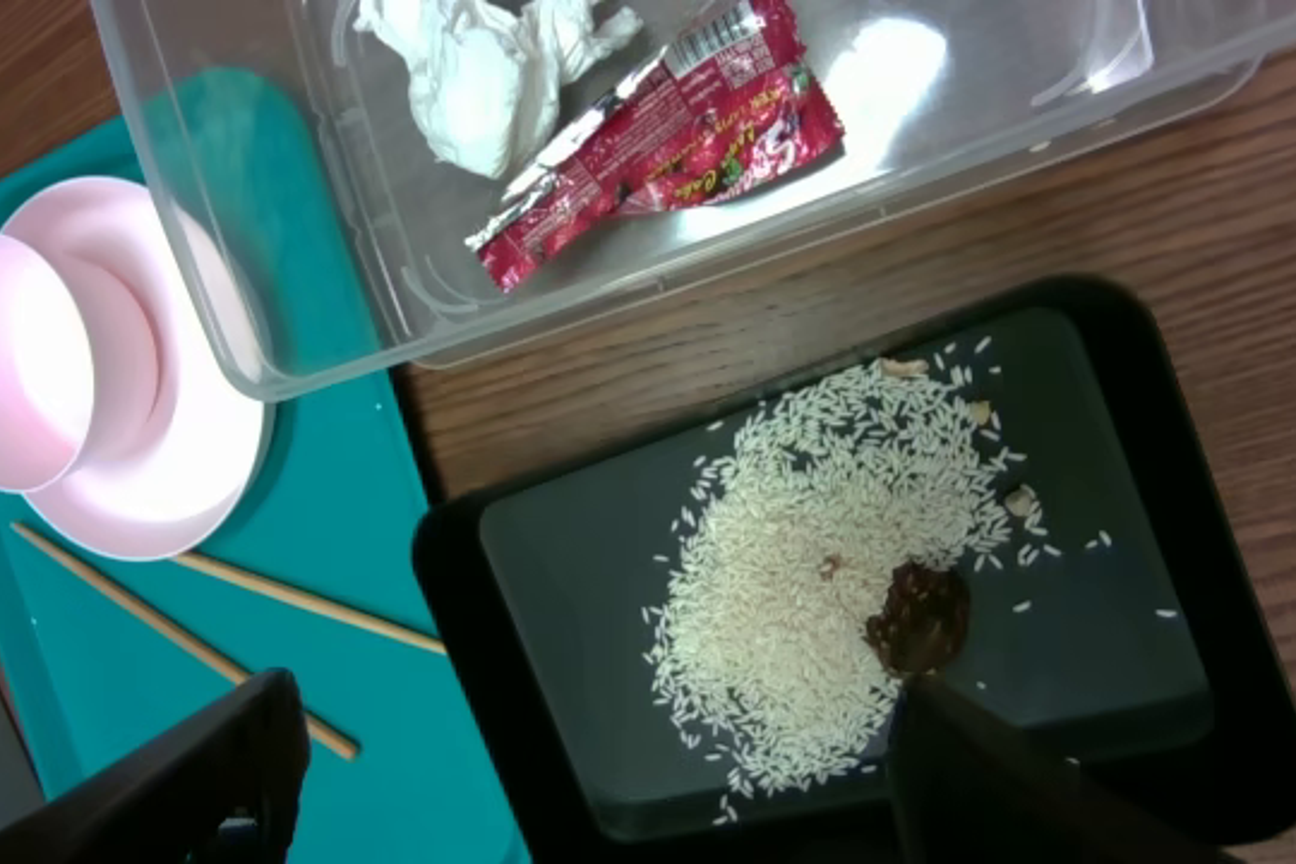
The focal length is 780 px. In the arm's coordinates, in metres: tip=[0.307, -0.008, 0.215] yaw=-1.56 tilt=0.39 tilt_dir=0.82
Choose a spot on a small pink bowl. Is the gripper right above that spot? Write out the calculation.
Small pink bowl: pixel (32, 334)
Where the gripper would land: (760, 431)
Offset right in the image ≈ -0.373 m
Offset up in the image ≈ 0.033 m
Image right, in the arm's axes = (cos(yaw), sin(yaw)) = (cos(-1.56), sin(-1.56)) = (0.011, -1.000)
Image up, in the arm's axes = (-sin(yaw), cos(yaw)) = (1.000, 0.011)
Move = offset right * image right + offset up * image up = -0.373 * (0.011, -1.000) + 0.033 * (1.000, 0.011) = (0.029, 0.373) m
Target = tip + move = (0.307, -0.008) + (0.029, 0.373) = (0.336, 0.365) m
Distance to move = sqrt(0.029^2 + 0.373^2) = 0.374 m
Lined up (within 0.02 m)? 0.374 >= 0.02, so no
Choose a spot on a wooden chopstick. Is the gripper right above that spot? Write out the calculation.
Wooden chopstick: pixel (128, 601)
Where the gripper would land: (760, 431)
Offset right in the image ≈ -0.331 m
Offset up in the image ≈ -0.109 m
Image right, in the arm's axes = (cos(yaw), sin(yaw)) = (cos(-1.56), sin(-1.56)) = (0.011, -1.000)
Image up, in the arm's axes = (-sin(yaw), cos(yaw)) = (1.000, 0.011)
Move = offset right * image right + offset up * image up = -0.331 * (0.011, -1.000) + (-0.109) * (1.000, 0.011) = (-0.113, 0.330) m
Target = tip + move = (0.307, -0.008) + (-0.113, 0.330) = (0.194, 0.322) m
Distance to move = sqrt((-0.113)^2 + 0.330^2) = 0.349 m
Lined up (within 0.02 m)? 0.349 >= 0.02, so no
